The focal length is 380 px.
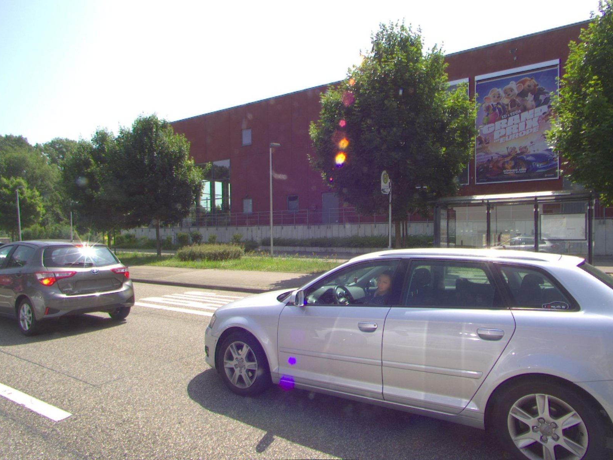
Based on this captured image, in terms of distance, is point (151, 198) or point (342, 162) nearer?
point (342, 162)

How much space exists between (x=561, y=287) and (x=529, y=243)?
20.4 m

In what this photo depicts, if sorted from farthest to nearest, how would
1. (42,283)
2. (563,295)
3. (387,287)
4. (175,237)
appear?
1. (175,237)
2. (42,283)
3. (387,287)
4. (563,295)

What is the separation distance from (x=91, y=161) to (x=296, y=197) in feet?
56.7

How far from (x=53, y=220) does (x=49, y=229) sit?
41.1ft

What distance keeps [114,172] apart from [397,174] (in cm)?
1652

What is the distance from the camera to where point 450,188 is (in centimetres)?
1252

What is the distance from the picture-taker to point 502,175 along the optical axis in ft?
72.9

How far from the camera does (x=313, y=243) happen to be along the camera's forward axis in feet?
85.9

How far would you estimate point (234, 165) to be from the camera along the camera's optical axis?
34001mm

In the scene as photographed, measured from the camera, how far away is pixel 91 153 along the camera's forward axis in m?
24.8

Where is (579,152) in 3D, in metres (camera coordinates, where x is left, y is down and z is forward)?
(-7.49, -2.04, 10.20)

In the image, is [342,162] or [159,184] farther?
[159,184]

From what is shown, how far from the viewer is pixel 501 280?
265 cm

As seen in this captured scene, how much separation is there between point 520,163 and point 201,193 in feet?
62.5

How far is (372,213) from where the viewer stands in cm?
1505

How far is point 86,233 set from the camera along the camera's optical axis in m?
77.9

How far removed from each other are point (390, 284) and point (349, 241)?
21.6m

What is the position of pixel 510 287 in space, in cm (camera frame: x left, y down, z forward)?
(-144, 39, 260)

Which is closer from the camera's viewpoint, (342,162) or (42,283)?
(42,283)

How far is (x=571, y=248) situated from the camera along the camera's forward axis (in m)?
19.1

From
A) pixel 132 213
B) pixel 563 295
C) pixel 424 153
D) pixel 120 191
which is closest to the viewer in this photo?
pixel 563 295

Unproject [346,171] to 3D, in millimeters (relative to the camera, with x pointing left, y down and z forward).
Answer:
(-1366, -1870, 12598)
